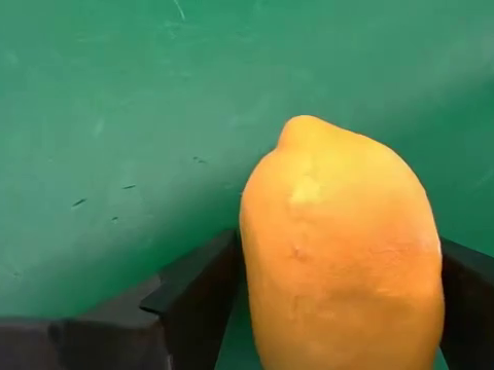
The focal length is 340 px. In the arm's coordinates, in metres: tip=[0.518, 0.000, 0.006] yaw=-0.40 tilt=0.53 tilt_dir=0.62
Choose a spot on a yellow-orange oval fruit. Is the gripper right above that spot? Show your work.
Yellow-orange oval fruit: pixel (342, 247)
Going straight down, the gripper lands at: (318, 246)
Offset right in the picture ≈ -0.009 m (measured parallel to the ground, though from here the point appears right of the landing spot)
Offset up in the picture ≈ 0.003 m
Picture right, in the arm's axes = (cos(yaw), sin(yaw)) = (cos(-0.40), sin(-0.40)) = (0.921, -0.389)
Picture up, in the arm's axes = (-sin(yaw), cos(yaw)) = (0.389, 0.921)
Move = offset right × picture right + offset up × picture up = -0.009 × (0.921, -0.389) + 0.003 × (0.389, 0.921) = (-0.007, 0.006) m
Goal = tip + move = (0.518, 0.000) + (-0.007, 0.006) = (0.511, 0.006) m
Length of the move = √((-0.007)² + 0.006²) = 0.009 m
Lined up (within 0.02 m)? 0.009 < 0.02, so yes
